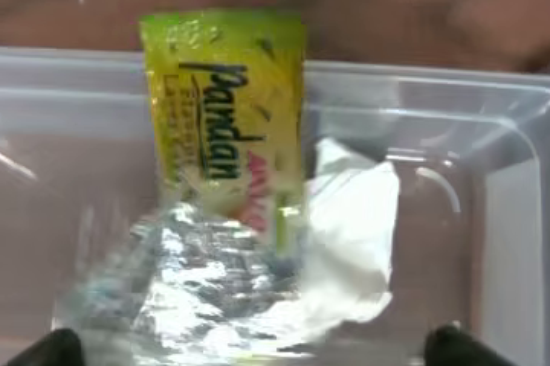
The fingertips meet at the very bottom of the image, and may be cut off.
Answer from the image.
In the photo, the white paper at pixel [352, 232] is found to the right of the gripper.
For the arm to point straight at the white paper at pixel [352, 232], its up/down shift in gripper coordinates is 6 cm down.
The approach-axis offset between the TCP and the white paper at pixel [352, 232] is 14 cm.
